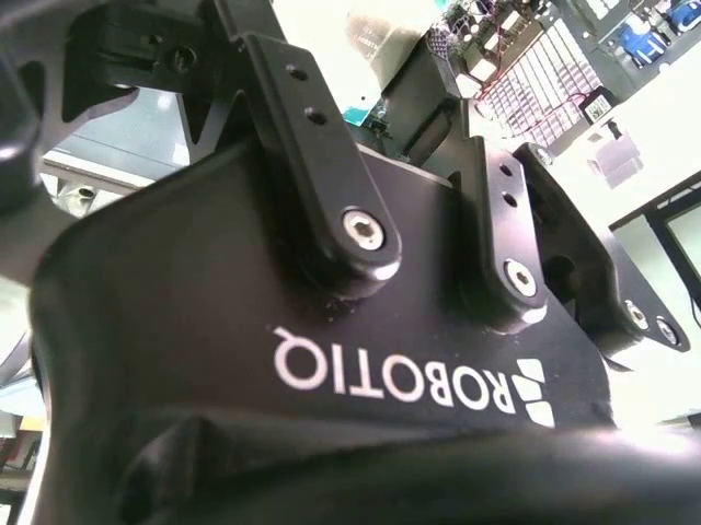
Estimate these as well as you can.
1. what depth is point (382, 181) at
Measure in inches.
Maybe 3.8 inches.
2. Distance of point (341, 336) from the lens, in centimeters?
7.0 centimeters or so.
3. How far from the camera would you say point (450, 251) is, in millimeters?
Estimated at 94 millimeters.
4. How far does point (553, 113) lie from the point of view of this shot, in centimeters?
Close to 26.4 centimeters.
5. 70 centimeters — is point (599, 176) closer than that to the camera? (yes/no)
Yes.
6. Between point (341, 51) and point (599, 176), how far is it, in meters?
Just about 0.257 meters.
